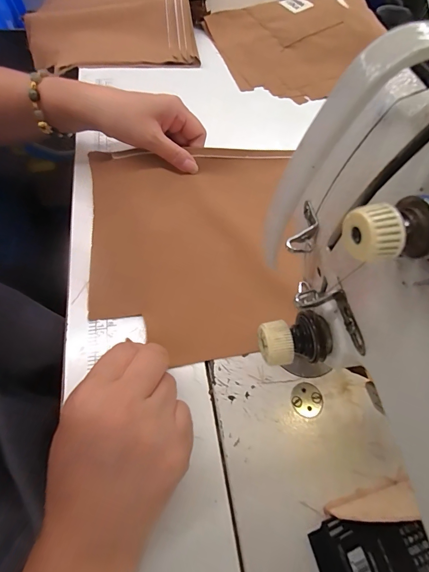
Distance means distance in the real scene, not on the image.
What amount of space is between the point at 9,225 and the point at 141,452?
82.0 centimetres

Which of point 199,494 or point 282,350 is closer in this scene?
point 282,350

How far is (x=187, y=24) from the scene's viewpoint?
1.616 ft

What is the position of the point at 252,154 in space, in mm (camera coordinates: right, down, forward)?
(45, -158, 374)

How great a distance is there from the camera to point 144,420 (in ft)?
0.615

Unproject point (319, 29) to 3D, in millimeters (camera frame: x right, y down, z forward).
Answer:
(171, -420, 488)

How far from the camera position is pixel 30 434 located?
0.333 metres

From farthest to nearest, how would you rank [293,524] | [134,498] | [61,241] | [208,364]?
[61,241] > [208,364] > [293,524] > [134,498]

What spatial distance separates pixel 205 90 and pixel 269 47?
139 millimetres

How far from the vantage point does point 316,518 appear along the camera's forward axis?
0.781 feet

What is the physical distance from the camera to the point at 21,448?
32.4cm

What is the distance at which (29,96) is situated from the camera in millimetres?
309

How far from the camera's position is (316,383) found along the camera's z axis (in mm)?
278

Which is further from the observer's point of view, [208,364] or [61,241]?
[61,241]

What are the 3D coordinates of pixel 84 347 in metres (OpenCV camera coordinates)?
(-0.108, 0.049, 0.280)

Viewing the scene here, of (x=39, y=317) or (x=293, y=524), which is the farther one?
(x=39, y=317)

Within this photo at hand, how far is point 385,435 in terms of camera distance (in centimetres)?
26.4

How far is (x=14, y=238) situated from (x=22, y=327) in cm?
53.4

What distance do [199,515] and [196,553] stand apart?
1.9 centimetres

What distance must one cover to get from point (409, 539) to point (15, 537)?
1.124 feet

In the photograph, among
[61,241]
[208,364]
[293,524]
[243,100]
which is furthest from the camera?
[61,241]

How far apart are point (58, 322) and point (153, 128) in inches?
9.41

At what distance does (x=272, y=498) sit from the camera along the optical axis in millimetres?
243
